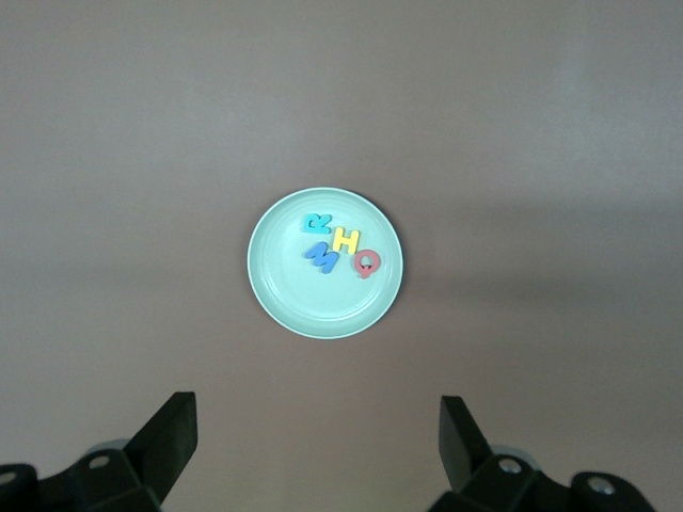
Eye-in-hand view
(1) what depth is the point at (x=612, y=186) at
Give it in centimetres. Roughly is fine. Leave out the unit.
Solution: 51
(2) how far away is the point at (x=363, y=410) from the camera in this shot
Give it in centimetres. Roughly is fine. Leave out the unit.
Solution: 60
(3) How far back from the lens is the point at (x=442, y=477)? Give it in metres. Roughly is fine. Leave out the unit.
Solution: 0.61
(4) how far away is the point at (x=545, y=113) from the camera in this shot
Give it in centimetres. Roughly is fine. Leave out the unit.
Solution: 50
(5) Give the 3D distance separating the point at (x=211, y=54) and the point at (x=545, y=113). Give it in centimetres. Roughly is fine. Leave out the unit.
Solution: 42
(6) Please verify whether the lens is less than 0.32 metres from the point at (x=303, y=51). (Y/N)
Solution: N
